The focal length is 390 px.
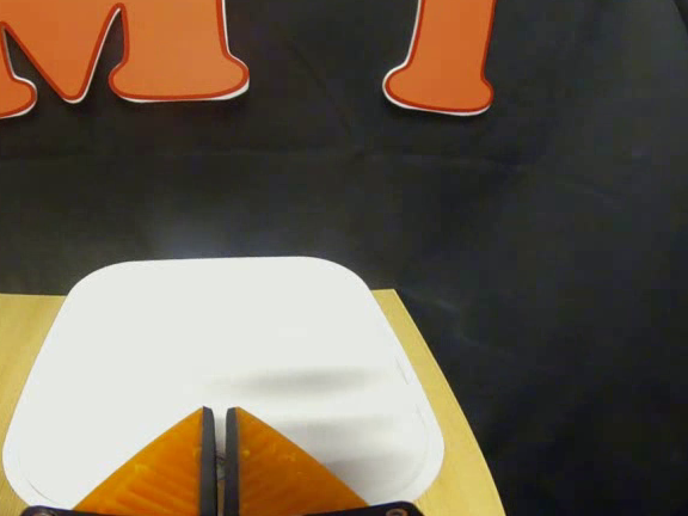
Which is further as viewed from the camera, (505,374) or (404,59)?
(505,374)

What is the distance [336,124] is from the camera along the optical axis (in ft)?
1.373

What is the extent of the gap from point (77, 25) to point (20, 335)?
486 millimetres

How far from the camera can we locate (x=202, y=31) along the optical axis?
29.6 cm

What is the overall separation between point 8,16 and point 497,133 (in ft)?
2.020

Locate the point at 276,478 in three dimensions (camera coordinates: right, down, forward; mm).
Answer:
(-14, 75, 97)

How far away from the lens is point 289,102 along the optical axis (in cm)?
38.3

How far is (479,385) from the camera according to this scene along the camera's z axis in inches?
26.43

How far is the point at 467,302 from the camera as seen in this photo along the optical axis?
668 mm

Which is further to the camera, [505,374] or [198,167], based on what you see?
[505,374]

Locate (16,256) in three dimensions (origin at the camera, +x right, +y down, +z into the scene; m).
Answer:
(-0.473, -0.001, 0.409)

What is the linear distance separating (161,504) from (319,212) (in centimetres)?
45.0

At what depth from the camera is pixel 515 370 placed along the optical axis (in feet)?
2.050

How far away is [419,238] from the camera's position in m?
0.581

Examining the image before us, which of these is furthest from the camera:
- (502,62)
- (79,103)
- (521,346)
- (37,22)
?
(521,346)

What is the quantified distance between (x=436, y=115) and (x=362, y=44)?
13.7 centimetres

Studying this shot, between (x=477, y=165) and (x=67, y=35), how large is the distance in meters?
0.536

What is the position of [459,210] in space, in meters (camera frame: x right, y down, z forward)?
(0.179, -0.077, 0.562)

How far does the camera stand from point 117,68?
29.1cm

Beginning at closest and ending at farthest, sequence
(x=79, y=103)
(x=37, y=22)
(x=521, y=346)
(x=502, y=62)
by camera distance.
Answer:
1. (x=37, y=22)
2. (x=79, y=103)
3. (x=502, y=62)
4. (x=521, y=346)

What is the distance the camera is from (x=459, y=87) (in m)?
0.422

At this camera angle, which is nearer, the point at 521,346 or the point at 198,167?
the point at 198,167

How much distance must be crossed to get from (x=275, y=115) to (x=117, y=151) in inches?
7.32
